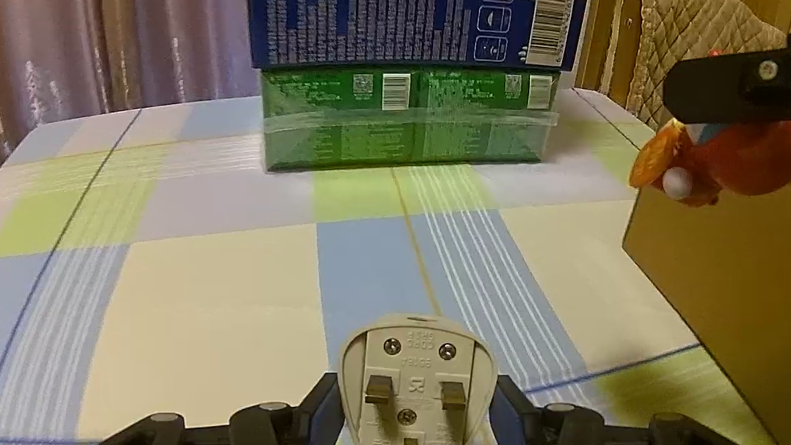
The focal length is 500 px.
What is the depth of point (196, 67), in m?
1.205
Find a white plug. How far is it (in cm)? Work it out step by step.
Pixel: (417, 381)
Edge pixels: (346, 341), (474, 438)
Size in the image = sqrt((474 - 346)^2 + (438 - 341)^2) = 161 px
Actual size: about 4.5 cm
Depth = focal length * actual size / size in the image = 500 * 4.5 / 161 = 14.0 cm
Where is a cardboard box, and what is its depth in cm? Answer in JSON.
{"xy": [317, 6], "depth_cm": 33.7}
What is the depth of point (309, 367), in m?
0.267
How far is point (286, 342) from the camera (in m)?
0.279
